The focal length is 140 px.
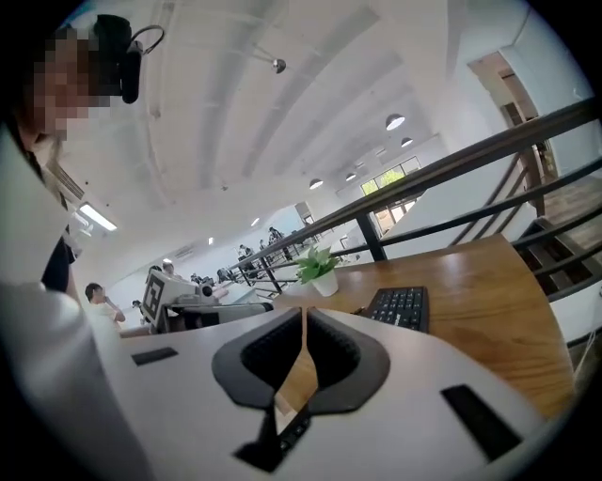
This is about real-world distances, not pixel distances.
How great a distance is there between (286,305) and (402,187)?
0.72 meters

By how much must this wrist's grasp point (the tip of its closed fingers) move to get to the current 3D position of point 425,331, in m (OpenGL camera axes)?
(0.233, -0.117, -0.083)

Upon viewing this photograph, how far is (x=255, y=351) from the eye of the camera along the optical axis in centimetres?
6.2

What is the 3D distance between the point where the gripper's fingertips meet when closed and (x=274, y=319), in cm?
2.3

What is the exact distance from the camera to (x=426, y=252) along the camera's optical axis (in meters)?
0.45

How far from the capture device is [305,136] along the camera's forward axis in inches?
151.01

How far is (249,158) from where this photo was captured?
368.5 cm

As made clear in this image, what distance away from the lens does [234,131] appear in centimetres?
253.7

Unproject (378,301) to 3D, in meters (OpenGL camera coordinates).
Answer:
(0.202, -0.166, -0.345)

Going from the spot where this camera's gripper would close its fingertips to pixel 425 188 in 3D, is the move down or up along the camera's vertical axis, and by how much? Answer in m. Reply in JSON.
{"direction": "up", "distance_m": 0.248}

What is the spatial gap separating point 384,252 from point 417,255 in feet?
0.63

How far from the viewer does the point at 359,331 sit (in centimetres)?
6.7

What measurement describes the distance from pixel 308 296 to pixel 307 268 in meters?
0.19

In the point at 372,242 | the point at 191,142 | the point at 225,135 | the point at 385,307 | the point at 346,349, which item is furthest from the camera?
the point at 225,135

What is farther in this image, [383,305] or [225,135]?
[225,135]

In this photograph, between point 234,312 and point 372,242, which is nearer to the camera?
point 234,312

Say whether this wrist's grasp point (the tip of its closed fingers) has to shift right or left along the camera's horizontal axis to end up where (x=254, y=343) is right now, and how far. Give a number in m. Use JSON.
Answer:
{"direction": "left", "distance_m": 0.019}

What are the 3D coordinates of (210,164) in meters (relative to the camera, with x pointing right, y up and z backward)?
(-2.412, 1.933, -3.020)

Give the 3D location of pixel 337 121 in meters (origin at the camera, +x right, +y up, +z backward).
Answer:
(1.005, 3.631, -3.566)

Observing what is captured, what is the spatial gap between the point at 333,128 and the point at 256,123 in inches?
98.80

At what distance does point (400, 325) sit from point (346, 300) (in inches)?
9.32

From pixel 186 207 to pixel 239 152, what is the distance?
7.479 ft

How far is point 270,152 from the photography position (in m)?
3.89

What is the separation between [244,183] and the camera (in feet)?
15.12

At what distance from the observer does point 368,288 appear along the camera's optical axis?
0.46 meters

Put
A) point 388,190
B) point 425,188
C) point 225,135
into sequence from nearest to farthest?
point 425,188 < point 388,190 < point 225,135
